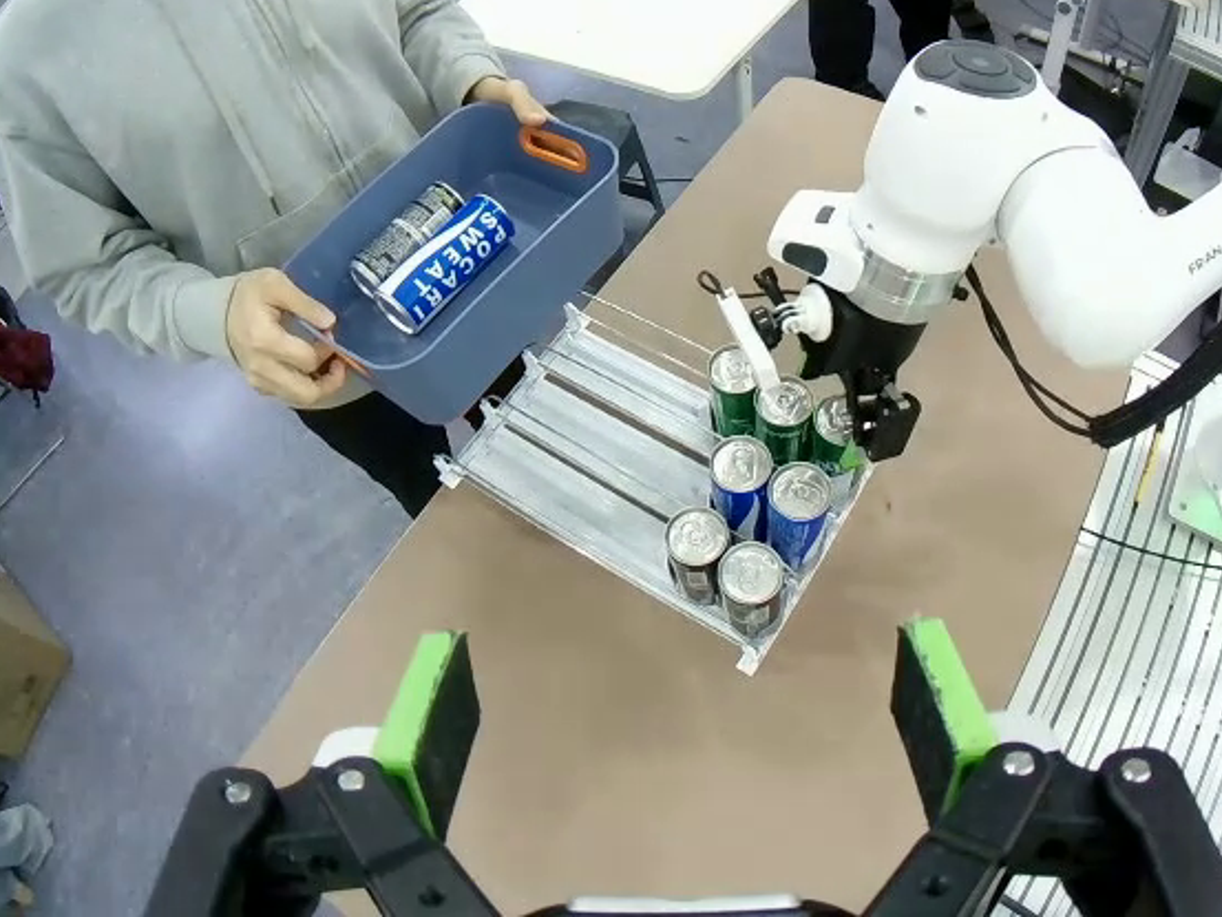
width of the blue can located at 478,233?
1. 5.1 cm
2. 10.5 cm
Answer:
1.
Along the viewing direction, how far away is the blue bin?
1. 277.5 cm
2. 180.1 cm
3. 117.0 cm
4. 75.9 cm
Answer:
4.
